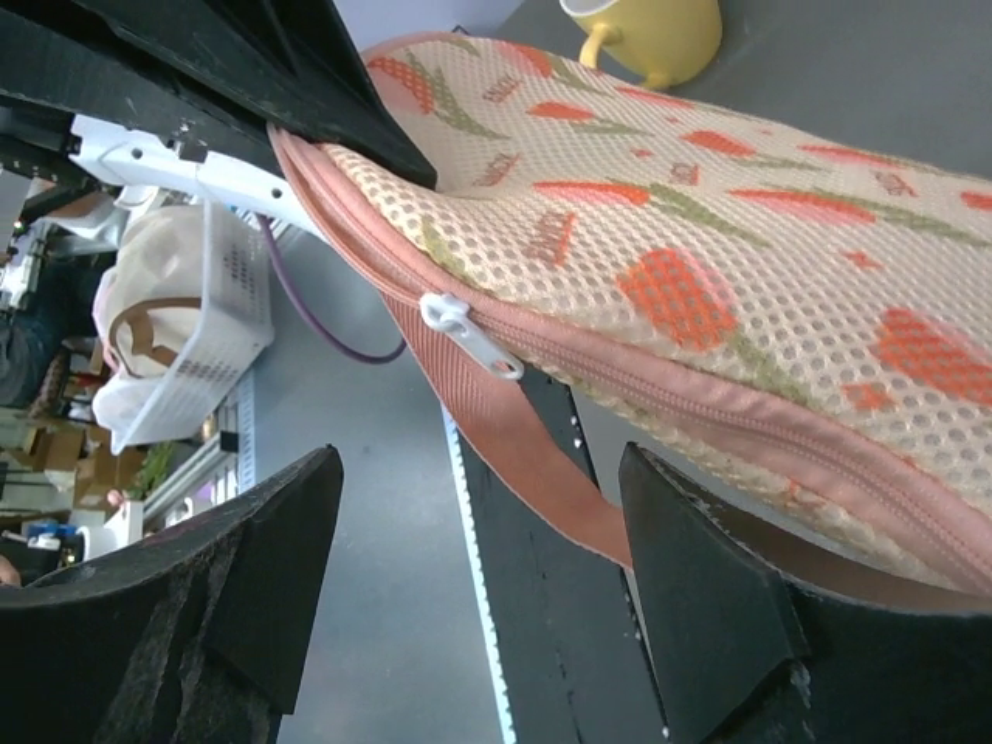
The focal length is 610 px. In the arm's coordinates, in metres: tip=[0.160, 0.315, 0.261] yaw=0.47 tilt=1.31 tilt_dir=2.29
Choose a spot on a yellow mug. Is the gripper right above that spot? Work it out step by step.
Yellow mug: at (651, 33)
Spot straight below the gripper: (532, 471)
Error right in the picture ≈ -0.019 m (as if seen from straight overhead; perspective puts the point's pixel right of the landing spot)
Error up in the picture ≈ 0.309 m
Picture right, in the arm's axes = (cos(yaw), sin(yaw)) = (cos(0.47), sin(0.47)) = (0.892, 0.453)
Picture up, in the arm's axes = (-sin(yaw), cos(yaw)) = (-0.453, 0.892)
Move = error right × picture right + error up × picture up = -0.019 × (0.892, 0.453) + 0.309 × (-0.453, 0.892) = (-0.157, 0.267) m
Target = tip + move = (0.160, 0.315) + (-0.157, 0.267) = (0.003, 0.582) m
Distance to move = √((-0.157)² + 0.267²) = 0.310 m
Lined up (within 0.02 m)? 0.310 ≥ 0.02, so no
